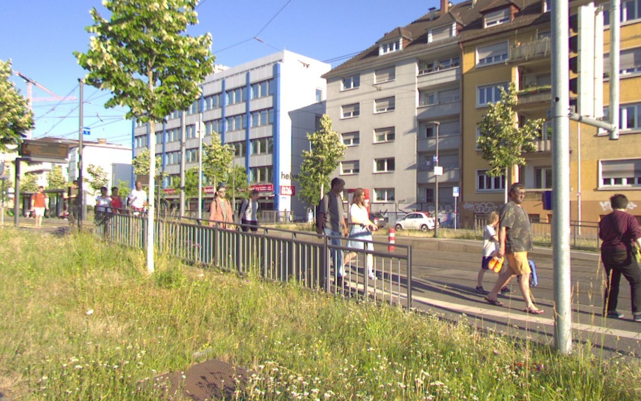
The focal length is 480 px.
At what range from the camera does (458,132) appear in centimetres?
4070

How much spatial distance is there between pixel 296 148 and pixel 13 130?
138 ft

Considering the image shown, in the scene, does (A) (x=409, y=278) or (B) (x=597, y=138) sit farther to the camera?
(B) (x=597, y=138)

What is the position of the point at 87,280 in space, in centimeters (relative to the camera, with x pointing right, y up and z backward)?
(-389, -130, -813)

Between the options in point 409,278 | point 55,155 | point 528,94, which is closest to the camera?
point 409,278

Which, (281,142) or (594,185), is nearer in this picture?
(594,185)

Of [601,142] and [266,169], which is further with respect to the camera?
[266,169]

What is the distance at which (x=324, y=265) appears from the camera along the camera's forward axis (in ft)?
22.9

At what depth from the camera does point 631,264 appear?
5.87 metres

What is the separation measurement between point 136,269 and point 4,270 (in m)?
3.11

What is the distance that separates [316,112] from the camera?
5953 cm

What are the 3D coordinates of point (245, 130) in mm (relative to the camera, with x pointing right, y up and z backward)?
(-9070, 8313, -58610)

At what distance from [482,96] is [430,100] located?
22.1 ft

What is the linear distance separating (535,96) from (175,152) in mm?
51897

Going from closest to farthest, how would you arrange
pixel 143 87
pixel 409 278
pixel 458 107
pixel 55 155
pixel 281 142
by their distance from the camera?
1. pixel 143 87
2. pixel 409 278
3. pixel 55 155
4. pixel 458 107
5. pixel 281 142

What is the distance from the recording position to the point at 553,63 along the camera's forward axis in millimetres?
4715

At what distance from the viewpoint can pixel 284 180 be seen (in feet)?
182

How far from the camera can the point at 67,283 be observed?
799 cm

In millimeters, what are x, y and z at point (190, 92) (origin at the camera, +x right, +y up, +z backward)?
(-2364, 1916, -8788)

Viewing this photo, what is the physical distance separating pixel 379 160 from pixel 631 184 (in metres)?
20.2

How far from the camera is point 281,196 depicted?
55.2 meters

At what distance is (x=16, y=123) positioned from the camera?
1503 cm

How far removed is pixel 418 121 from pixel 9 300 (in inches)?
1530
